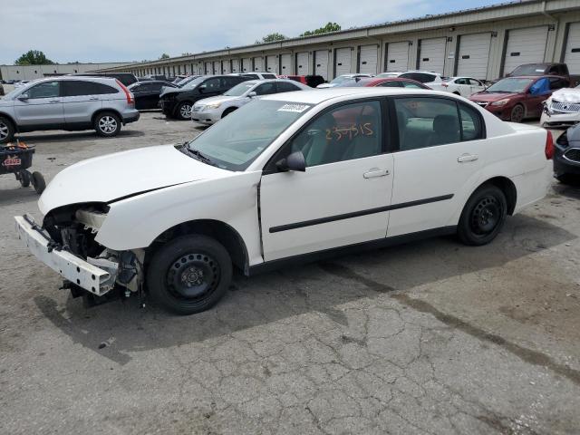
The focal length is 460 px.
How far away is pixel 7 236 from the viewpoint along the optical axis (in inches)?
211

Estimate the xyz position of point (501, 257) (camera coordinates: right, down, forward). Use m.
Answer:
(2.15, 0.41, 4.70)

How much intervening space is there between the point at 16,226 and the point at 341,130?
9.13 feet

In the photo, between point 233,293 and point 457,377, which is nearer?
point 457,377

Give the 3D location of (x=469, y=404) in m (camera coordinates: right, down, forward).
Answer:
(1.02, 1.06, 2.62)

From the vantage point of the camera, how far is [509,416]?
2.54 meters

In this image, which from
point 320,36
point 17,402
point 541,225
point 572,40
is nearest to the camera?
point 17,402

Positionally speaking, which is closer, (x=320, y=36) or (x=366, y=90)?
(x=366, y=90)

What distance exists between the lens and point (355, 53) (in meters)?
33.4

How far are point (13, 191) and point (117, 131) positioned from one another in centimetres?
668

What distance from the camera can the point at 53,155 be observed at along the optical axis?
10.9m

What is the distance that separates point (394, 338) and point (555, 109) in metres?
11.1

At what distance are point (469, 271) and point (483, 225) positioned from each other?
74 cm

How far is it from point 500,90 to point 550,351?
13605mm

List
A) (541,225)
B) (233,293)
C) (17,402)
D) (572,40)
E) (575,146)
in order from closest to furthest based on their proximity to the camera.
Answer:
(17,402)
(233,293)
(541,225)
(575,146)
(572,40)

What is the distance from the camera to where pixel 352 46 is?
33625mm

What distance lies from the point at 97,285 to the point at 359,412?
5.90ft

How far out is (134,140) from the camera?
13.0m

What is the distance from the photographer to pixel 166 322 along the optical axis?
137 inches

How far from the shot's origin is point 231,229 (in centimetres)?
352

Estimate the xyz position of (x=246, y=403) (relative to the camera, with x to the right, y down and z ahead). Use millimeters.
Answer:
(-250, 1060, 2631)

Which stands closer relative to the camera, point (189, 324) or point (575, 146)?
point (189, 324)

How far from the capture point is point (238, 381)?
283 centimetres
